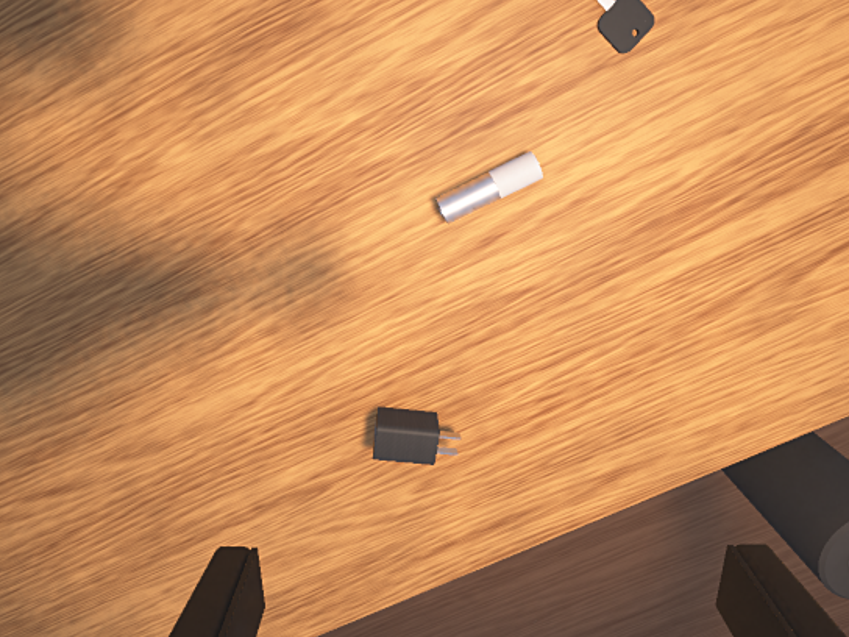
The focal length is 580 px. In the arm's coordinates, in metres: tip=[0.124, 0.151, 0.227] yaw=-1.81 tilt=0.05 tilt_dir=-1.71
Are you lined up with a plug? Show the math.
Plug: at (409, 436)
Where the gripper would land: (415, 217)
Error right in the image ≈ -0.007 m
Error up in the image ≈ -0.144 m
Image right, in the arm's axes = (cos(yaw), sin(yaw)) = (cos(-1.81), sin(-1.81)) = (-0.237, -0.972)
Image up, in the arm's axes = (-sin(yaw), cos(yaw)) = (0.972, -0.237)
Move = error right × image right + error up × image up = -0.007 × (-0.237, -0.972) + (-0.144) × (0.972, -0.237) = (-0.138, 0.041) m
Goal = tip + move = (0.124, 0.151) + (-0.138, 0.041) = (-0.014, 0.192) m
Distance to move = √((-0.138)² + 0.041²) = 0.144 m
Lined up (within 0.02 m)? 0.144 ≥ 0.02, so no
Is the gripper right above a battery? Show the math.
Battery: at (489, 188)
Where the gripper would land: (415, 217)
Error right in the image ≈ 0.045 m
Error up in the image ≈ 0.020 m
Image right, in the arm's axes = (cos(yaw), sin(yaw)) = (cos(-1.81), sin(-1.81)) = (-0.237, -0.972)
Image up, in the arm's axes = (-sin(yaw), cos(yaw)) = (0.972, -0.237)
Move = error right × image right + error up × image up = 0.045 × (-0.237, -0.972) + 0.020 × (0.972, -0.237) = (0.009, -0.048) m
Goal = tip + move = (0.124, 0.151) + (0.009, -0.048) = (0.133, 0.103) m
Distance to move = √(0.009² + (-0.048)²) = 0.049 m
Lined up (within 0.02 m)? 0.049 ≥ 0.02, so no
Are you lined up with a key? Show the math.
Key: at (621, 17)
Where the gripper would land: (415, 217)
Error right in the image ≈ 0.121 m
Error up in the image ≈ 0.115 m
Image right, in the arm's axes = (cos(yaw), sin(yaw)) = (cos(-1.81), sin(-1.81)) = (-0.237, -0.972)
Image up, in the arm's axes = (-sin(yaw), cos(yaw)) = (0.972, -0.237)
Move = error right × image right + error up × image up = 0.121 × (-0.237, -0.972) + 0.115 × (0.972, -0.237) = (0.083, -0.145) m
Goal = tip + move = (0.124, 0.151) + (0.083, -0.145) = (0.207, 0.006) m
Distance to move = √(0.083² + (-0.145)²) = 0.167 m
Lined up (within 0.02 m)? 0.167 ≥ 0.02, so no
